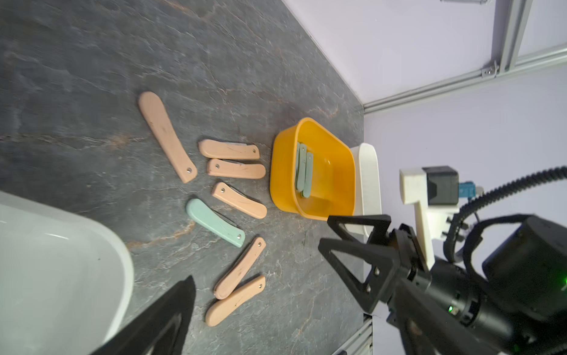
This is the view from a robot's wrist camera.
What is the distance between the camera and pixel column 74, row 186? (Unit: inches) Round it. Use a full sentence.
The estimated depth of pixel column 74, row 186 from the camera is 7 inches.
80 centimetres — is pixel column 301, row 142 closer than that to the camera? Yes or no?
yes
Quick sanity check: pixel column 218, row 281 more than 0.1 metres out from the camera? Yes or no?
yes
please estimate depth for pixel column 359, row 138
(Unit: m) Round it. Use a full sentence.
The range from the camera to pixel column 359, row 138 is 0.73 metres.
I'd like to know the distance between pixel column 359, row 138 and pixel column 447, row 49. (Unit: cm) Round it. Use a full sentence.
Measured point to point, pixel column 359, row 138 and pixel column 447, row 49 are 32 centimetres apart.
